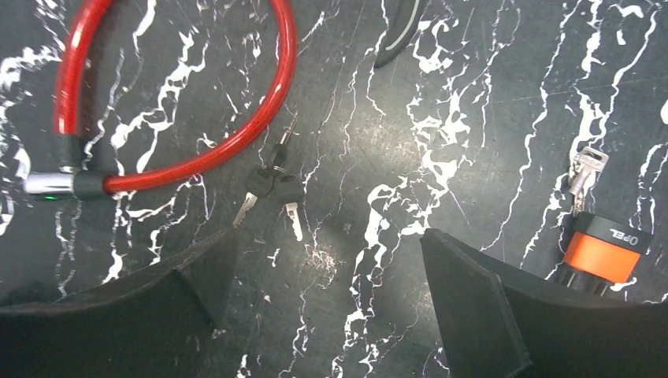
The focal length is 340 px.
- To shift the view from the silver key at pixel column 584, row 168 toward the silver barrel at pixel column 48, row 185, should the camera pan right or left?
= left
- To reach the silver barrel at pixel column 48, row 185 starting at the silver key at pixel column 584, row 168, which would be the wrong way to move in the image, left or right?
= right
